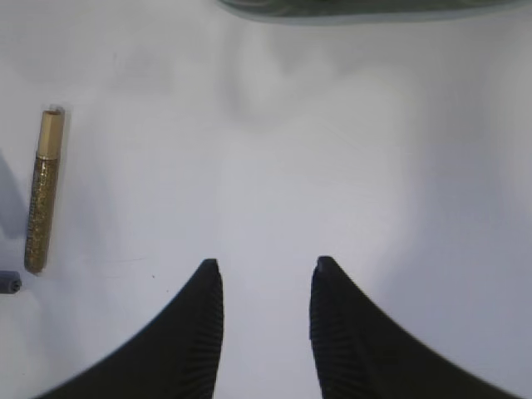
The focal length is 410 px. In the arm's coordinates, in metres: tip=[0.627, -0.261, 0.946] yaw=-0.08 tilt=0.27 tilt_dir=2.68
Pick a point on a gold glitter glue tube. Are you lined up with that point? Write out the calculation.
Gold glitter glue tube: at (48, 151)
Where the gripper would land: (317, 152)
Offset right in the picture ≈ -0.189 m
Offset up in the picture ≈ -0.009 m
Picture right, in the arm's axes = (cos(yaw), sin(yaw)) = (cos(-0.08), sin(-0.08)) = (0.997, -0.080)
Picture up, in the arm's axes = (-sin(yaw), cos(yaw)) = (0.080, 0.997)
Move = offset right × picture right + offset up × picture up = -0.189 × (0.997, -0.080) + (-0.009) × (0.080, 0.997) = (-0.189, 0.006) m
Target = tip + move = (0.627, -0.261) + (-0.189, 0.006) = (0.438, -0.255) m
Distance to move = √((-0.189)² + 0.006²) = 0.189 m
Lined up (within 0.02 m)? 0.189 ≥ 0.02, so no
